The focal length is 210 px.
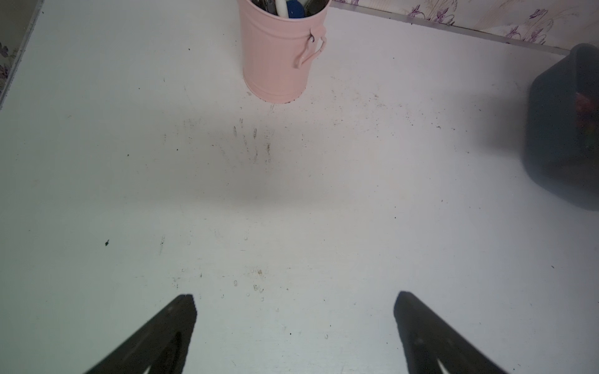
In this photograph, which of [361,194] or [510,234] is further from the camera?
[510,234]

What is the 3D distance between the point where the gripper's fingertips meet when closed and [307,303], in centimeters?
15.6

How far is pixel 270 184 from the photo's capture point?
0.259 meters

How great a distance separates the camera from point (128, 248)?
21.7 centimetres

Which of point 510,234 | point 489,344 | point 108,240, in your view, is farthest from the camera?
point 510,234

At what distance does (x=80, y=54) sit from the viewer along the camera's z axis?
0.260m

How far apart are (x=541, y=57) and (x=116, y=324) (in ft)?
2.594

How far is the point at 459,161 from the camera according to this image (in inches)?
12.51

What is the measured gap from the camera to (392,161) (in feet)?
0.976

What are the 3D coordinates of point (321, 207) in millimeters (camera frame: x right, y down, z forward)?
(31, 27, 263)

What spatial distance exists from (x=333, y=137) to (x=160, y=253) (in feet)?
0.799

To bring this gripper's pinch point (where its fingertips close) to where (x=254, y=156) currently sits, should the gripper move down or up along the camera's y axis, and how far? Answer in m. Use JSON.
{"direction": "up", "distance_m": 0.084}

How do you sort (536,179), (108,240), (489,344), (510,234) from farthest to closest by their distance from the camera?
(536,179), (510,234), (489,344), (108,240)

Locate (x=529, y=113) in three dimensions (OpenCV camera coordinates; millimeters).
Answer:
(413, -119, 372)

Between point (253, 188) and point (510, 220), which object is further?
point (510, 220)

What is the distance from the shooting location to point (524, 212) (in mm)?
314

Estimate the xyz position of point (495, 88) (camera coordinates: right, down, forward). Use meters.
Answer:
(0.354, -0.161, 0.373)

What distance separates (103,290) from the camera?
0.204m

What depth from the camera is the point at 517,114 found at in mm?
366

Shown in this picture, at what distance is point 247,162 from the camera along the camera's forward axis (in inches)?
10.29

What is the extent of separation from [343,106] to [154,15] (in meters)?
0.290

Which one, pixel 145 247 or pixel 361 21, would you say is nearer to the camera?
pixel 145 247

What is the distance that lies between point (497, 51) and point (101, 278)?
690 millimetres

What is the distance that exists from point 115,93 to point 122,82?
1.6cm

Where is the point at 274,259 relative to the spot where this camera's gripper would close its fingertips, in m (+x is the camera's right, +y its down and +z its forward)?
(-0.026, 0.029, 0.143)

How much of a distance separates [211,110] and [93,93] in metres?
0.135

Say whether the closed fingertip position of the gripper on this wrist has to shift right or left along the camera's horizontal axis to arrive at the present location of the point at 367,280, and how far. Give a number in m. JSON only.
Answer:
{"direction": "right", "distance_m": 0.084}
